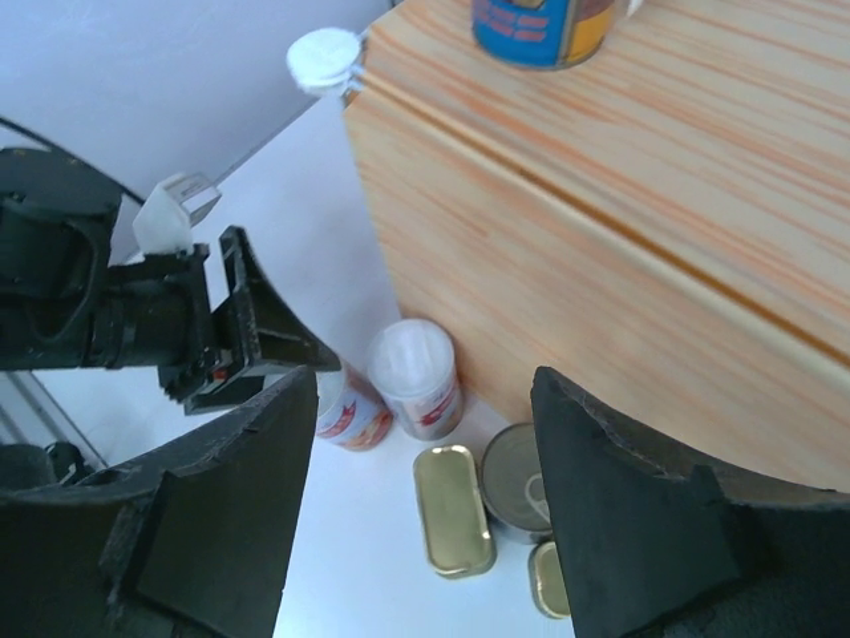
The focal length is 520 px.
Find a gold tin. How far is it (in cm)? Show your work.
Pixel: (458, 541)
Endpoints: (440, 446), (466, 575)
Size in the image = √((466 − 440)² + (575 − 446)²) = 132 px
Physical size ≈ 9.8 cm
Depth = focal length × physical size / size in the image = 520 × 9.8 / 132 = 38.6 cm
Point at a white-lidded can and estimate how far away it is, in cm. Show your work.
Pixel: (412, 371)
Endpoints: (376, 387), (455, 372)
Size in the image = √((455 − 376)² + (387 − 372)²) = 80 px
Physical size ≈ 6.0 cm
Depth = focal length × physical size / size in the image = 520 × 6.0 / 80 = 39.0 cm
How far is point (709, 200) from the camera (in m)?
0.19
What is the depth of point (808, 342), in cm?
16.1
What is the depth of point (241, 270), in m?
0.34
